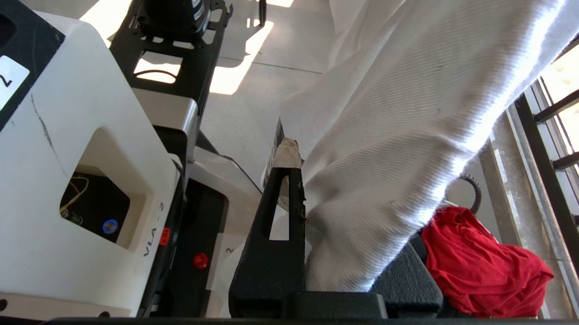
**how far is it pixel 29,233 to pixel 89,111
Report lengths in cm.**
7.5

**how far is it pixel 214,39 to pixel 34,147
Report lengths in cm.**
39.1

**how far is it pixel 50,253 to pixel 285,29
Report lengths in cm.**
114.3

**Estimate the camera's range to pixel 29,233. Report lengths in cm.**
14.7

